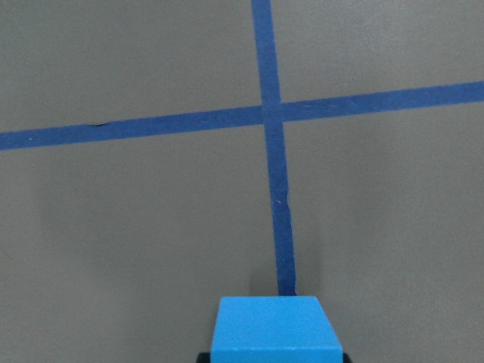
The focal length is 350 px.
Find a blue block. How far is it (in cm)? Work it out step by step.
Location: (274, 329)
Endpoints: (215, 329), (333, 329)
Size in pixels = 333 - 215 = 118 px
Real size ~ 4.5 cm
Distance from the camera = focal length * real size / size in pixels = 350 * 4.5 / 118 = 13.3 cm
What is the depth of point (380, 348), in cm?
18.1
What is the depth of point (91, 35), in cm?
19.1
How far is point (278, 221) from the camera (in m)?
0.18
